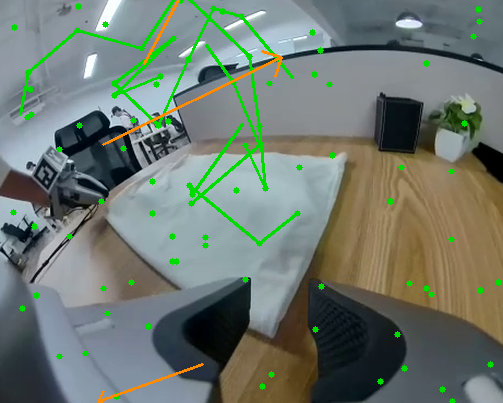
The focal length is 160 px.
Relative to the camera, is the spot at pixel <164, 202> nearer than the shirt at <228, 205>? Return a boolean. False
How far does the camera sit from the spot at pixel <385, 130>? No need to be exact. The depth is 26 centimetres.
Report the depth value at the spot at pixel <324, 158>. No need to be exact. Roughly 30 centimetres.
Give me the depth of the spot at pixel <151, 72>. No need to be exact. Estimated at 429 centimetres.
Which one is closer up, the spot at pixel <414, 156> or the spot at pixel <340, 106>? The spot at pixel <414, 156> sits closer.
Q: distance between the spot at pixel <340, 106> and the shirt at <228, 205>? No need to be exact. My estimate is 39 centimetres.
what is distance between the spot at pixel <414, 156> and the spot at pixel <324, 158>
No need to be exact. The distance is about 21 centimetres.
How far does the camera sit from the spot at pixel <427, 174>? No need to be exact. It's about 19 centimetres away.
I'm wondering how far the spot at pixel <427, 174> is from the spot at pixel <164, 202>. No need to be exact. That's roughly 51 centimetres.
